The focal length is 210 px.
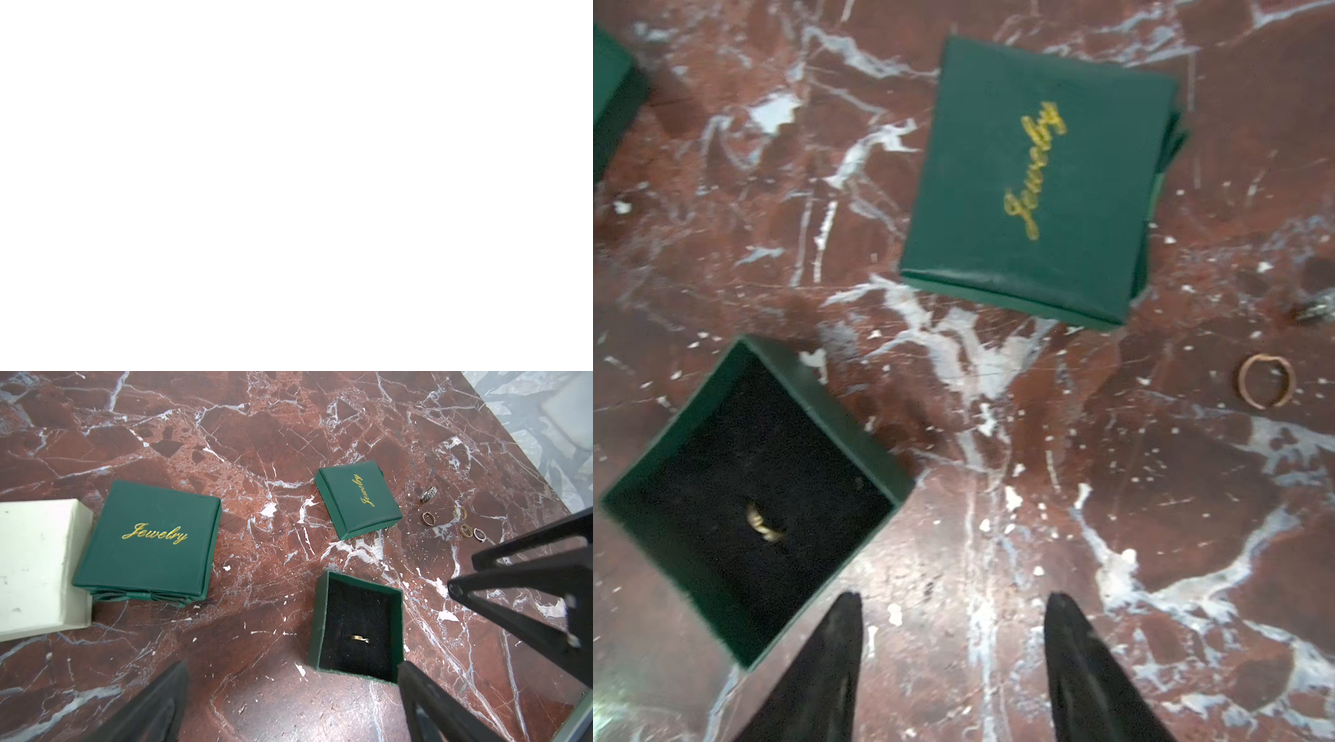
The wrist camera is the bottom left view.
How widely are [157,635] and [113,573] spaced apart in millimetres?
58

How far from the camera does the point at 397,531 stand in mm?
277

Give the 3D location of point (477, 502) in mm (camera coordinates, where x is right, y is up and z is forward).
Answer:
(298, 81, 339)

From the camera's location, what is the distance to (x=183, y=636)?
17.7 centimetres

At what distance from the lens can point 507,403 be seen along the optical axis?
0.474m

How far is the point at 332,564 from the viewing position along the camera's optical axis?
0.776 ft

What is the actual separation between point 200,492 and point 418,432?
37.3cm

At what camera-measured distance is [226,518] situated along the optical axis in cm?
22.2

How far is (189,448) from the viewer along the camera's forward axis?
9.44 inches

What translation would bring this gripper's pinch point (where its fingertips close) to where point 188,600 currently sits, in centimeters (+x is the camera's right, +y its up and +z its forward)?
(-8.4, 1.7, 6.8)

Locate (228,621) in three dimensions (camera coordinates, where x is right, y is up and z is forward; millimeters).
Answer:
(-61, -56, 190)

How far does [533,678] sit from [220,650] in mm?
364

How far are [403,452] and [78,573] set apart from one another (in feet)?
1.349

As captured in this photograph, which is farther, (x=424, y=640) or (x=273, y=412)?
(x=273, y=412)

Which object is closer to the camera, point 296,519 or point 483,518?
point 296,519

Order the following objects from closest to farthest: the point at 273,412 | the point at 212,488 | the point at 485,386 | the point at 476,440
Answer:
the point at 212,488 < the point at 273,412 < the point at 476,440 < the point at 485,386

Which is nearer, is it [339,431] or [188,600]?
[188,600]

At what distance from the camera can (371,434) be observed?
33.0cm

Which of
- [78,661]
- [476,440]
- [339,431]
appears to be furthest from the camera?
[476,440]

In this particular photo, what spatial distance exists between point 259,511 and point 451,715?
21.4cm

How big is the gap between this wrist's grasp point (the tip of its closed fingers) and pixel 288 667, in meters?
0.105

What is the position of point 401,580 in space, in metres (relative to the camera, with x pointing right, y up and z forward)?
(0.128, -0.029, 0.251)

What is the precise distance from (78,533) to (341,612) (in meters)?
0.223

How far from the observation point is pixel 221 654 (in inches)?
7.06

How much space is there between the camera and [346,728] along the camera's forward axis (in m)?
0.185

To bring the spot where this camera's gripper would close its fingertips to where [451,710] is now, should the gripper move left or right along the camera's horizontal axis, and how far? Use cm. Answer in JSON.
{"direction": "right", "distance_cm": 4.9}

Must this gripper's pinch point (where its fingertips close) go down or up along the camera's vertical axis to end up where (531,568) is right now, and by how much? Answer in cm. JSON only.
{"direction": "up", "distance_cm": 4.4}
